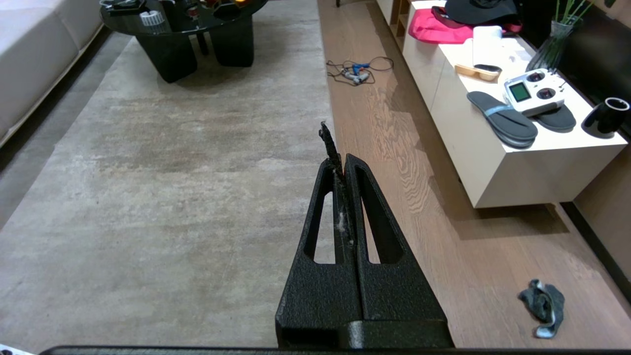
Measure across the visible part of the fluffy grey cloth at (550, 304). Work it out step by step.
Physical size: about 10.8 cm
Opposite edges: (531, 313), (564, 299)
Size in the image = sqrt((564 - 531)^2 + (313 - 299)^2) = 36 px
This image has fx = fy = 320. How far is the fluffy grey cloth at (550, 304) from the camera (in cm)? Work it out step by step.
Depth = focal length * physical size / size in the image = 320 * 10.8 / 36 = 96.0 cm
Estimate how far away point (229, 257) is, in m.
1.20
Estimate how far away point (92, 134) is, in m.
1.67
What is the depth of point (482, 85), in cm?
117.2
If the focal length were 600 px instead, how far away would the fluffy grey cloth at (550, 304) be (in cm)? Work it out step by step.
Depth = focal length * physical size / size in the image = 600 * 10.8 / 36 = 180.0 cm
